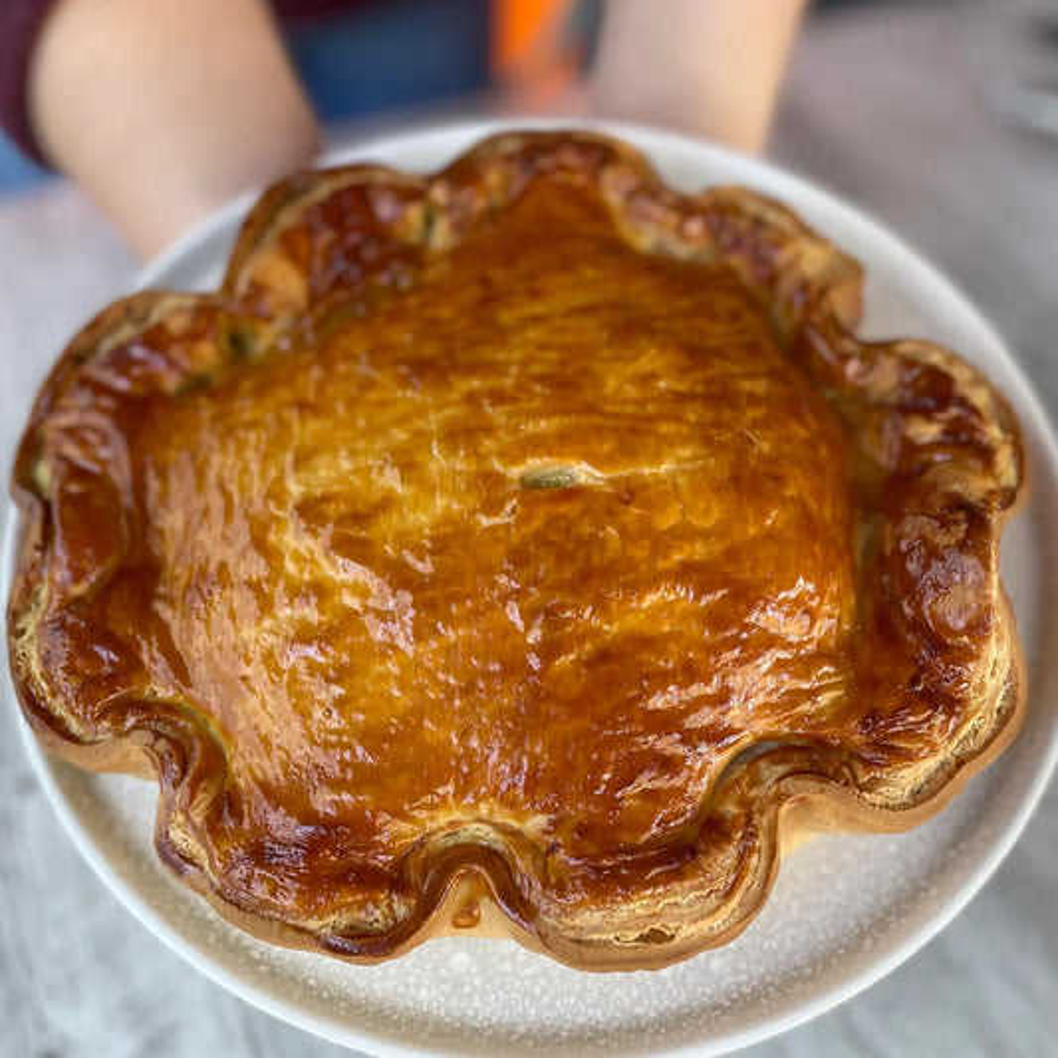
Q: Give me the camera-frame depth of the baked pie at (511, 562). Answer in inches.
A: Roughly 15.6 in.
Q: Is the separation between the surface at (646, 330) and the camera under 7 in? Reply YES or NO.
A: NO.
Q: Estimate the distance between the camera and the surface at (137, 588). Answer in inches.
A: 16.5 in, roughly.
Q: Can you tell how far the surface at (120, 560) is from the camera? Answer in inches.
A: The camera is 16.6 in from the surface at (120, 560).
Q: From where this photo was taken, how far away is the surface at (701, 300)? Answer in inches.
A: 17.3 in from the camera.
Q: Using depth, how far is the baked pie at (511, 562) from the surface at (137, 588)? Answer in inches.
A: That's roughly 3.9 in.
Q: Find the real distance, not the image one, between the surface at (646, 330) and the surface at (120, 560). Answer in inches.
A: Approximately 5.9 in.
